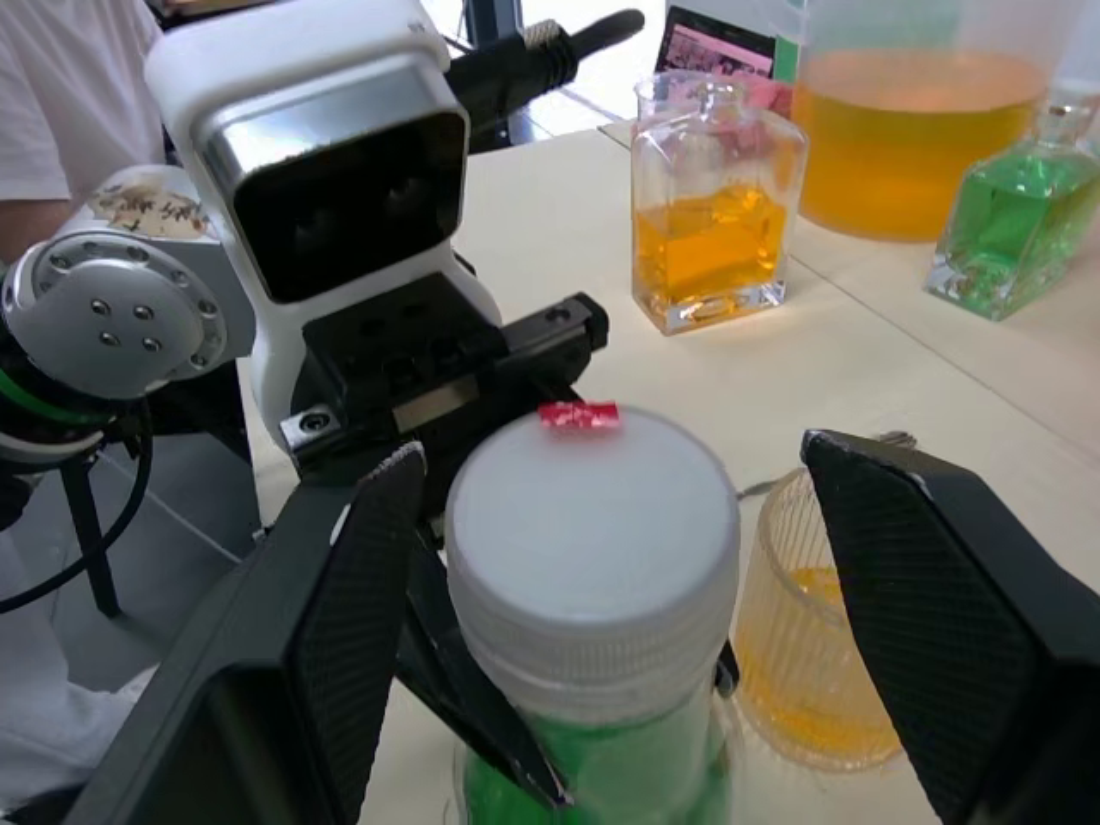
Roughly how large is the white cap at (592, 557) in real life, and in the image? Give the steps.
Physical span ≈ 3.8 cm
Opposite edges: (592, 433), (592, 722)
Span in pixels = 722 - 433 = 289 px
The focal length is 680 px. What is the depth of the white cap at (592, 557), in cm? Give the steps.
Depth = focal length × physical span / span in pixels = 680 × 3.8 / 289 = 8.9 cm
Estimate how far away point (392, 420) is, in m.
0.13
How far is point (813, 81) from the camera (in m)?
0.49
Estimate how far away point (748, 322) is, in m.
0.45
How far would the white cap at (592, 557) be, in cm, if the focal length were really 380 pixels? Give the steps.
Depth = focal length × physical span / span in pixels = 380 × 3.8 / 289 = 5.0 cm
